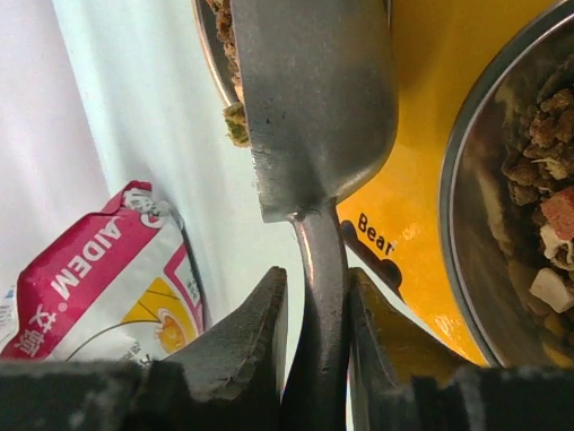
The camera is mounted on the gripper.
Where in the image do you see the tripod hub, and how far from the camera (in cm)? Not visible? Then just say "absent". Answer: absent
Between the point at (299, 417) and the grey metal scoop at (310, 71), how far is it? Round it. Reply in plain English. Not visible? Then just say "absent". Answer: Roughly 8 cm.
